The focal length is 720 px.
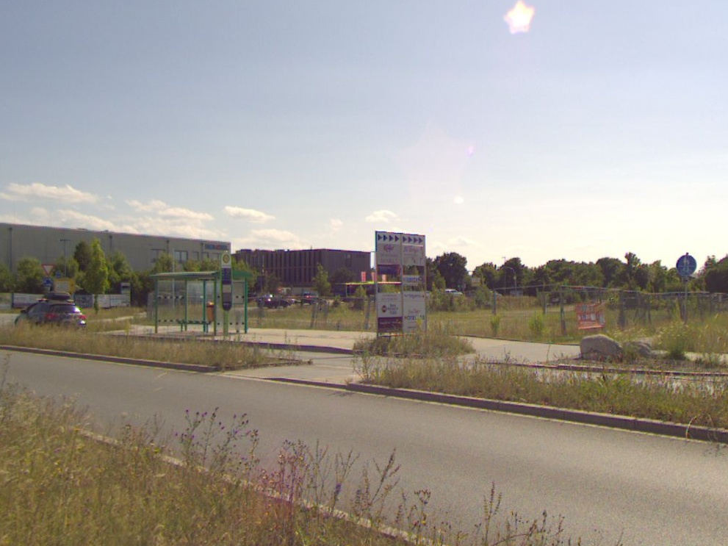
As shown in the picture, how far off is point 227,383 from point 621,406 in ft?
21.0

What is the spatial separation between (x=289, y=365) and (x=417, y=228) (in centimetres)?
928

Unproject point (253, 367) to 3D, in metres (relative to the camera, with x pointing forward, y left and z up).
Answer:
(14.47, 2.22, -1.81)

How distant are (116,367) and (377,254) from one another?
353 inches

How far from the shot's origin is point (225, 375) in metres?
13.3

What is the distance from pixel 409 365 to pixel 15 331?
16.2 metres

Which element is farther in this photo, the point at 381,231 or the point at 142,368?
the point at 381,231

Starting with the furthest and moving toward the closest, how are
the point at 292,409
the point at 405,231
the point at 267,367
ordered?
the point at 405,231, the point at 267,367, the point at 292,409

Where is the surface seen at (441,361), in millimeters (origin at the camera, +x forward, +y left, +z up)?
(11453, -1248, -1361)

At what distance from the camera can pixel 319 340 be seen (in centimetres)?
2226

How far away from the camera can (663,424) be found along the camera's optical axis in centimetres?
789

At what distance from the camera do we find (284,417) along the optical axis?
29.5ft

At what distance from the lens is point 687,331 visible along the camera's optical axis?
20.0m

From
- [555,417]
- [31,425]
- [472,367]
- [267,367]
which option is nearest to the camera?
[31,425]

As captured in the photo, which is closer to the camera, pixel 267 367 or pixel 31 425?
pixel 31 425

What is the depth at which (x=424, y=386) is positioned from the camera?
1054 cm

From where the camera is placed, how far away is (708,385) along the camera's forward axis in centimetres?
825

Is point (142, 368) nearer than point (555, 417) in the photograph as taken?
No

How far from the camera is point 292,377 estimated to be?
12.7 m

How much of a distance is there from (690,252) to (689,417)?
47.9 feet

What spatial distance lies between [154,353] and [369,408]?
8666 millimetres

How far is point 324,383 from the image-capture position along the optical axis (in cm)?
1179

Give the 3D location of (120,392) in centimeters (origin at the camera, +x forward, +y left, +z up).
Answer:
(1129, 378, -178)
